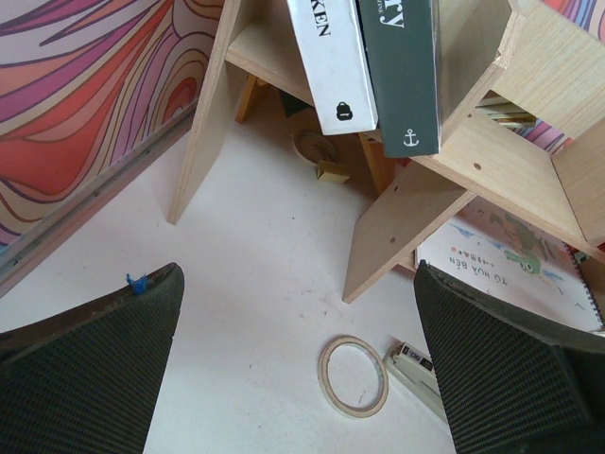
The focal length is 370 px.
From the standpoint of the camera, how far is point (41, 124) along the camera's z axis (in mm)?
372

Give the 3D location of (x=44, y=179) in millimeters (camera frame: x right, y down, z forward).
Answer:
(-291, -54, 417)

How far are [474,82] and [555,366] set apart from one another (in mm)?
256

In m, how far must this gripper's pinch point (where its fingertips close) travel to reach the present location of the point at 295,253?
0.37

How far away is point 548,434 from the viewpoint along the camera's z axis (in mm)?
72

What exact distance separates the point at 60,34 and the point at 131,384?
0.37 m

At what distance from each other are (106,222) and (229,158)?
0.694 ft

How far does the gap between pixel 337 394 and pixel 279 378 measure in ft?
0.24

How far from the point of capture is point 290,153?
643 mm

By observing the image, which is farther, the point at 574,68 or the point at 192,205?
the point at 192,205

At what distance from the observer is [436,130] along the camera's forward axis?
0.26 meters

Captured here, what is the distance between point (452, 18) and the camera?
0.35 meters

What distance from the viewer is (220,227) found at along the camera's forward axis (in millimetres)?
495

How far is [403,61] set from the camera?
0.769ft

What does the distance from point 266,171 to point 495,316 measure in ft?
1.72

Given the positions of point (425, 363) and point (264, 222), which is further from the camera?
point (264, 222)

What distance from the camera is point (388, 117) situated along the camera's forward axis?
0.26 meters

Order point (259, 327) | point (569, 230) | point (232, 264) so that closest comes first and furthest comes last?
point (569, 230), point (259, 327), point (232, 264)

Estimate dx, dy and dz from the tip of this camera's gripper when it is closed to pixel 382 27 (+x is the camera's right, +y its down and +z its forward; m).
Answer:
(0.050, -0.138, 0.073)

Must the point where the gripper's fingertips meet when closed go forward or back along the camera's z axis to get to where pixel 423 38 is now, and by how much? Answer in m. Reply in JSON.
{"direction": "forward", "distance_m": 0.073}

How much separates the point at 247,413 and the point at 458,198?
0.30 metres

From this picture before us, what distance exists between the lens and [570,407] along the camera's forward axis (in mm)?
64

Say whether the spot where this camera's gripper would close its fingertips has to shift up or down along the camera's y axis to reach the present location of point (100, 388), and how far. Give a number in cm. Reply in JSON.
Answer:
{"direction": "down", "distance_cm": 2.1}

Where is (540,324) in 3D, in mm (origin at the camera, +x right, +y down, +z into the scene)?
(55, 23, 85)

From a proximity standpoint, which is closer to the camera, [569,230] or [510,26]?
[510,26]

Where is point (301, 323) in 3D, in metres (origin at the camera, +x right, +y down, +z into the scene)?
(-0.001, 0.119, 0.460)

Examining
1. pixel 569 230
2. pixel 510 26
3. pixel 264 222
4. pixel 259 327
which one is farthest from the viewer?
pixel 264 222
